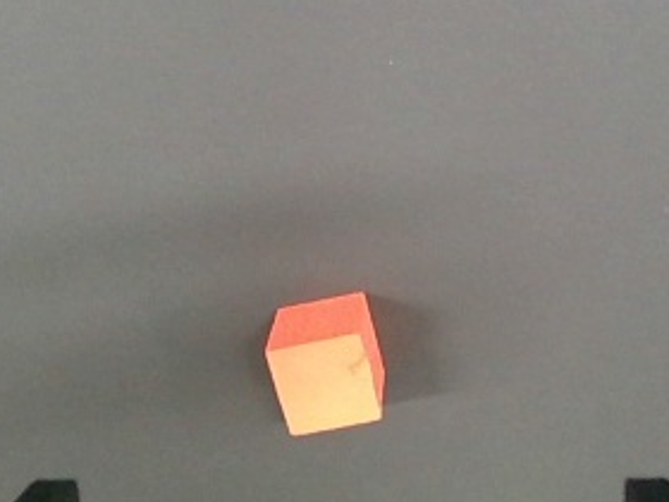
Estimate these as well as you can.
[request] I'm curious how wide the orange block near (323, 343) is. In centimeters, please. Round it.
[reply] Around 7 cm.
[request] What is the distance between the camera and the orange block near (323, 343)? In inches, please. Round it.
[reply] Around 22 in.
